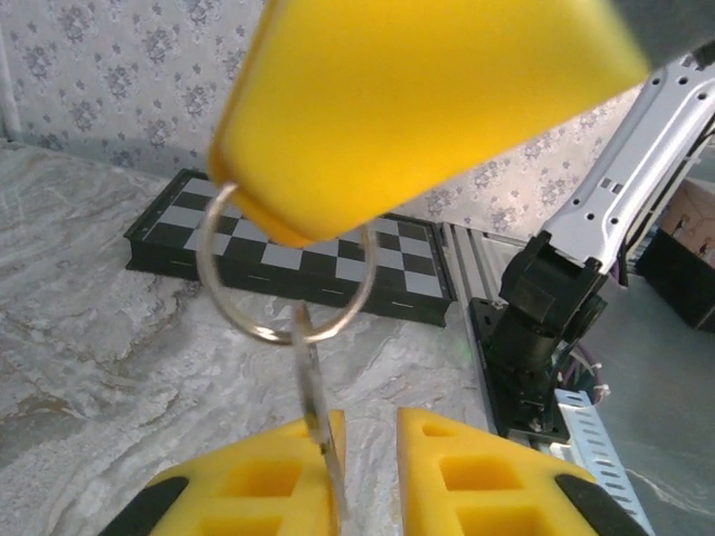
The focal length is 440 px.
Which is the more faraway one, the spot at (37, 204) or the spot at (237, 410)? Return JSON. -> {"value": "spot at (37, 204)"}
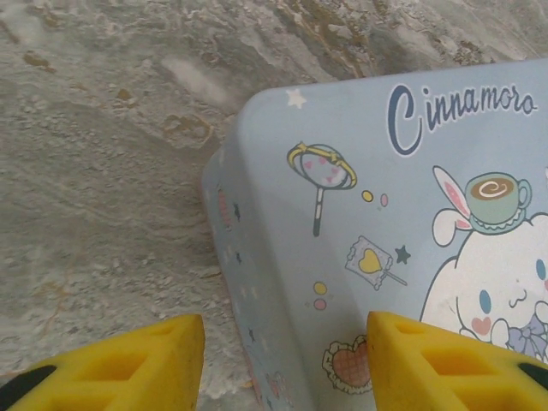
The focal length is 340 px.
Which is the more faraway one, the spot at (255, 336) or the spot at (300, 197)? Return JSON. -> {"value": "spot at (255, 336)"}
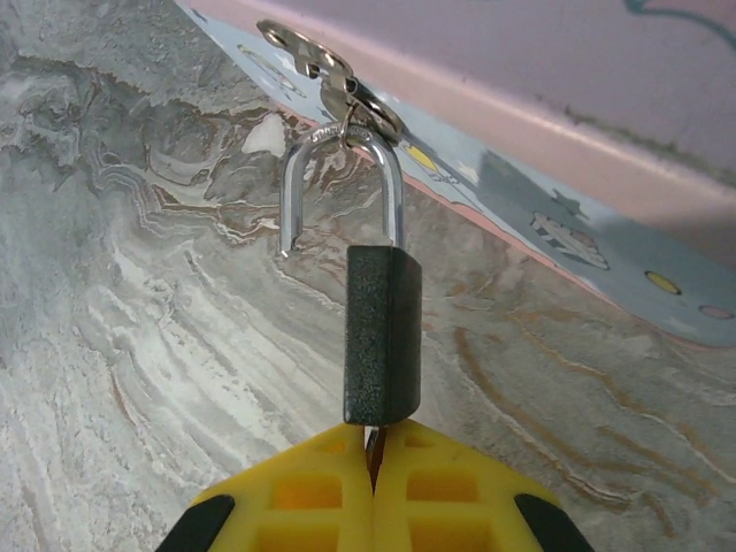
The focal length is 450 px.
Which is the more faraway one, the spot at (33, 91) or the spot at (626, 266)? Return JSON. -> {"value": "spot at (33, 91)"}
